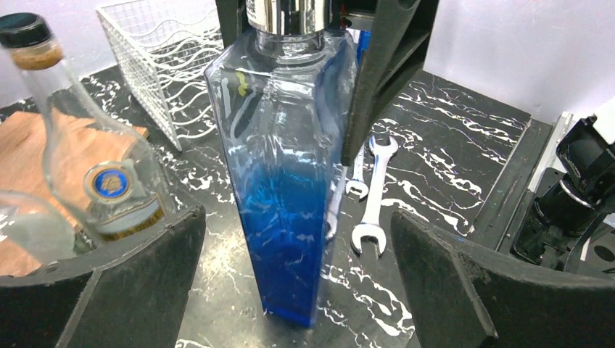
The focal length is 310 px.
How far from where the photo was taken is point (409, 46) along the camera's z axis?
156mm

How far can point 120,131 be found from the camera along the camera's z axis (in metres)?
0.264

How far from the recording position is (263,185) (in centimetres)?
16.6

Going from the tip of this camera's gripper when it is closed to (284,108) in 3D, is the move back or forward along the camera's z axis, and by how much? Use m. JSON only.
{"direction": "back", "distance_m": 0.023}

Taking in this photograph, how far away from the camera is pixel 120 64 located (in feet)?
1.691

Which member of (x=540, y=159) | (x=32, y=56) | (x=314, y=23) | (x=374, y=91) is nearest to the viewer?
(x=314, y=23)

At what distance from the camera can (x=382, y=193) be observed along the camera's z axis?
1.463 ft

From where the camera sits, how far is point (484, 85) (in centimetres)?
64.9

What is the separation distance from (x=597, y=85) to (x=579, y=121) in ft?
0.998

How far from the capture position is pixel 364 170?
0.475 metres

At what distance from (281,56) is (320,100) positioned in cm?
2.5

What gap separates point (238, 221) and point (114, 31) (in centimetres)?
32.2

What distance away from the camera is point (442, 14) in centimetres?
63.3

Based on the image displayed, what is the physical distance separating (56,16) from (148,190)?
476 millimetres

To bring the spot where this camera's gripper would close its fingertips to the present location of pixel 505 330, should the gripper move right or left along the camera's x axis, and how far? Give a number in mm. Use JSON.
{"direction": "right", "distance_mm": 47}

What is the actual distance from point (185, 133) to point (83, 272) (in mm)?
464

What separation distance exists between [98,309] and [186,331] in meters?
0.279

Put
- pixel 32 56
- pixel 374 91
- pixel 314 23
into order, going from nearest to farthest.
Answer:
pixel 314 23 → pixel 374 91 → pixel 32 56

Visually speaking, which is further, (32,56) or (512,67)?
(512,67)

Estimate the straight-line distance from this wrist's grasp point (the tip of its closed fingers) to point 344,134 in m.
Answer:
0.045

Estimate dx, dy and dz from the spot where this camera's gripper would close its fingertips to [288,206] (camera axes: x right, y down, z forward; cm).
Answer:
(-0.5, -0.1, 2.4)

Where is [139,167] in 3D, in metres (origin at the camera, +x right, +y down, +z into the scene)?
(-0.142, -0.008, 0.273)

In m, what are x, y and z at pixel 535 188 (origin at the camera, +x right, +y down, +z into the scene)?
(0.357, 0.017, 0.473)

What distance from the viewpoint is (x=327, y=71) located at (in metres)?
0.126

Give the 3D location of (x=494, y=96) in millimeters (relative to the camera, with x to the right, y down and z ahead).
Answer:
(404, -168, 651)

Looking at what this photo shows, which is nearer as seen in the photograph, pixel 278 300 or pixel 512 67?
pixel 278 300

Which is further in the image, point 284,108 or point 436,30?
point 436,30
